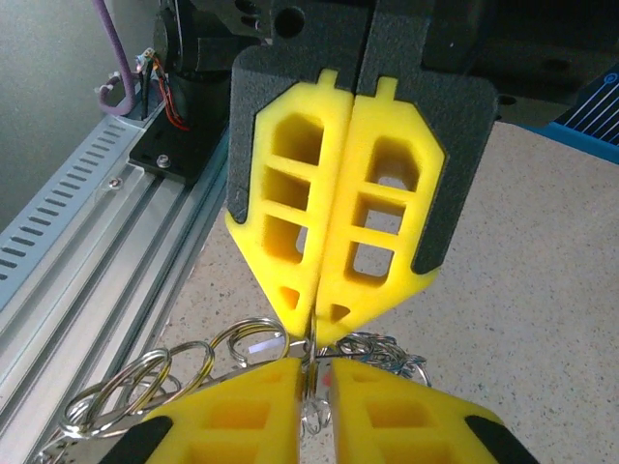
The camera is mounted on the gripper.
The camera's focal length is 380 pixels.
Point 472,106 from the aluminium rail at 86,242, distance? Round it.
about 0.34 metres
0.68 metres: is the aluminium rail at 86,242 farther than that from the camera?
no
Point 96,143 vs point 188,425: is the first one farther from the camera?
yes
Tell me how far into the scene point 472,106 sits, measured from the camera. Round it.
about 0.07 metres
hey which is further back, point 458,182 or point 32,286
point 32,286
